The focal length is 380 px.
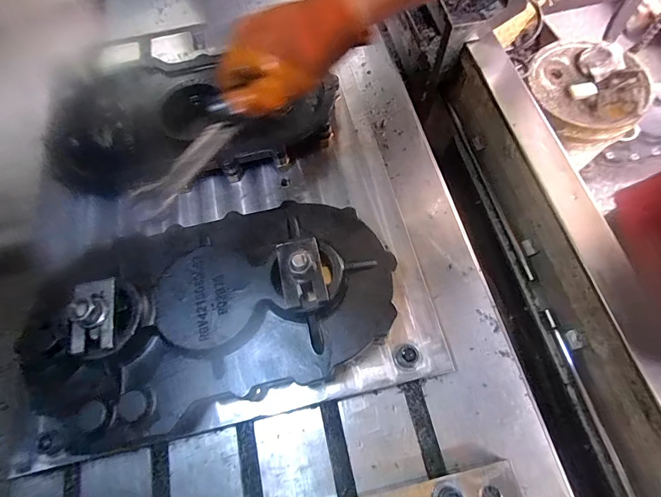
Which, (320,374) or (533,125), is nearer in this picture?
(320,374)

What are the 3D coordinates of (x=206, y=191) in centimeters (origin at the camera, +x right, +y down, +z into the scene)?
(-17.4, -8.0, 54.0)

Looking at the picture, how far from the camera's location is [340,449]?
1.430 ft

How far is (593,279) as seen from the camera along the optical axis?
0.595 m

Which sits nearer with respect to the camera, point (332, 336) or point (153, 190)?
point (332, 336)

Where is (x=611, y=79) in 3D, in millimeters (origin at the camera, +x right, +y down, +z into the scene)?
(738, -445, 1011)

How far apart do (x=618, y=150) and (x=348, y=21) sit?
137.9 cm

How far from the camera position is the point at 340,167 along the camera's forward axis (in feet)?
1.826

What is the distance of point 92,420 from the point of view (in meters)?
0.382

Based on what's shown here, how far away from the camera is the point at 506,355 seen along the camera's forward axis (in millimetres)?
463

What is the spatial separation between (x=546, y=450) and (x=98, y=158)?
0.678m

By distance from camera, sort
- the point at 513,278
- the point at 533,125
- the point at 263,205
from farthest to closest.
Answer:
the point at 513,278, the point at 533,125, the point at 263,205

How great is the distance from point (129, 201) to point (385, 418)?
1.468 feet

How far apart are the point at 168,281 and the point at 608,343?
629 millimetres

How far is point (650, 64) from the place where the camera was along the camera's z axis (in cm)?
193.5

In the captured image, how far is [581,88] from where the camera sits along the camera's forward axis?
3.384 ft

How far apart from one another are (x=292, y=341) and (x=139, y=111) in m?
0.410

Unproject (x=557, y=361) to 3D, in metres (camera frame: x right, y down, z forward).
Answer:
(0.437, 0.218, 0.741)

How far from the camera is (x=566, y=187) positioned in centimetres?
62.9

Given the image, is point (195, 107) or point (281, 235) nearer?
point (281, 235)

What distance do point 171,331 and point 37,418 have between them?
0.528ft

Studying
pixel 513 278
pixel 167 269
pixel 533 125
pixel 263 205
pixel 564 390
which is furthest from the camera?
pixel 513 278

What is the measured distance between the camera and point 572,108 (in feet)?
3.324
